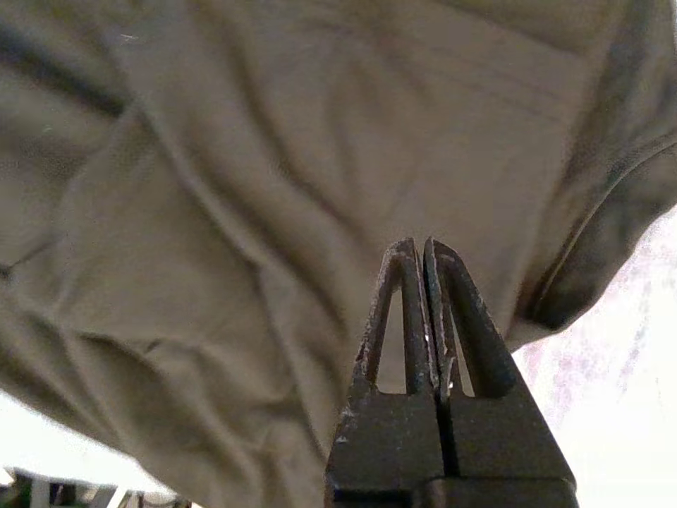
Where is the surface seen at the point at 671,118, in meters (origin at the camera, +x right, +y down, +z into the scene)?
(0.125, -0.051, 0.158)

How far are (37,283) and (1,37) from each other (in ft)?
0.29

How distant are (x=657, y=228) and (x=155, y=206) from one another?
7.88 inches

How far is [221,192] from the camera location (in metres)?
0.17

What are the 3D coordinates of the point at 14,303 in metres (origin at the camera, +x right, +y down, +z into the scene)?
(-0.125, 0.019, 0.188)

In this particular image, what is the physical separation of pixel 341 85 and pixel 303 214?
2.00 inches

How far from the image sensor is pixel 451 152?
0.17 m

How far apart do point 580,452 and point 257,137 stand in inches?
7.96

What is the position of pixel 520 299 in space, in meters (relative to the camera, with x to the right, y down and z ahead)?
(0.079, 0.020, 0.190)

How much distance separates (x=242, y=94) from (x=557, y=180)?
12.5 centimetres

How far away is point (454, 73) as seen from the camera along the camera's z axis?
166 millimetres

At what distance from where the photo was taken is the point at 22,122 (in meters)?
0.17

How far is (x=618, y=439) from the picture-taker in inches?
7.90

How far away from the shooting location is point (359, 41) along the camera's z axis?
0.16 meters

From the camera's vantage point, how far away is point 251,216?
17.8 centimetres

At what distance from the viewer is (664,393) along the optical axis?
193 mm

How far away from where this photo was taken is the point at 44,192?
0.577 feet

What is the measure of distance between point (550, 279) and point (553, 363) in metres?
0.04
